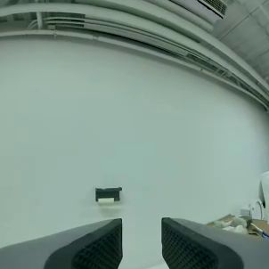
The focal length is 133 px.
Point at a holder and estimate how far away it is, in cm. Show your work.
Location: (109, 193)
Edge pixels: (95, 196), (119, 195)
Size in pixels = sqrt((119 - 95)^2 + (196 - 195)^2) = 24 px
Actual size: about 17.8 cm
Depth = focal length * actual size / size in pixels = 133 * 17.8 / 24 = 98.6 cm
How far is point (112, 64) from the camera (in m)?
1.208
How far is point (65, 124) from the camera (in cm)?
94.5
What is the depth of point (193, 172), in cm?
130.2
